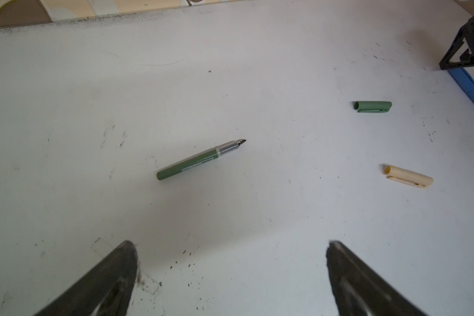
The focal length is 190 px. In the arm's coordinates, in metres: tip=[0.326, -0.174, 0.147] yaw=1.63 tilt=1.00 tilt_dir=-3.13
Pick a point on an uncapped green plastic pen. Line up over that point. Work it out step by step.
Uncapped green plastic pen: pixel (200, 159)
Spot straight below the gripper: (221, 259)
Error right in the image ≈ -0.030 m
Error up in the image ≈ 0.106 m
Image right, in the arm's axes = (cos(yaw), sin(yaw)) = (cos(1.63), sin(1.63)) = (-0.059, 0.998)
Image up, in the arm's axes = (-sin(yaw), cos(yaw)) = (-0.998, -0.059)
Move = error right × image right + error up × image up = -0.030 × (-0.059, 0.998) + 0.106 × (-0.998, -0.059) = (-0.104, -0.036) m
Goal = tip + move = (0.326, -0.174) + (-0.104, -0.036) = (0.222, -0.210) m
Distance to move = √((-0.104)² + (-0.036)²) = 0.110 m
Lined up before the move (within 0.02 m)? 0.110 ≥ 0.02, so no
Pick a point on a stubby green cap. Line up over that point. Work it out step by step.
Stubby green cap: pixel (372, 107)
Spot straight below the gripper: (221, 259)
Error right in the image ≈ 0.233 m
Error up in the image ≈ 0.194 m
Image right, in the arm's axes = (cos(yaw), sin(yaw)) = (cos(1.63), sin(1.63)) = (-0.059, 0.998)
Image up, in the arm's axes = (-sin(yaw), cos(yaw)) = (-0.998, -0.059)
Move = error right × image right + error up × image up = 0.233 × (-0.059, 0.998) + 0.194 × (-0.998, -0.059) = (-0.207, 0.221) m
Goal = tip + move = (0.326, -0.174) + (-0.207, 0.221) = (0.119, 0.047) m
Distance to move = √((-0.207)² + 0.221²) = 0.303 m
Lined up before the move (within 0.02 m)? 0.303 ≥ 0.02, so no
